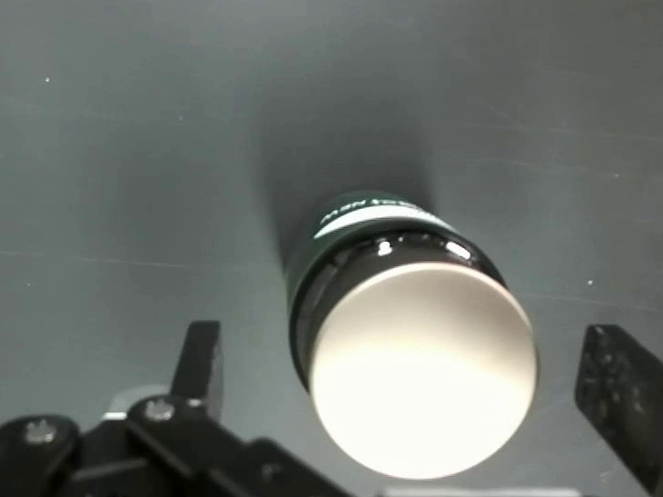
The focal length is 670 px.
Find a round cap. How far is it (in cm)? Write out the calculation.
Position in the image: (424, 366)
Opposite edges: (321, 422), (527, 319)
Size in the image = sqrt((527 - 321)^2 + (422 - 319)^2) = 230 px
Actual size ≈ 5.5 cm
Depth = focal length * actual size / size in the image = 670 * 5.5 / 230 = 16.0 cm
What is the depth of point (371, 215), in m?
0.198
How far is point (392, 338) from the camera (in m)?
0.158
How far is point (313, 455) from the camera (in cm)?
29.3
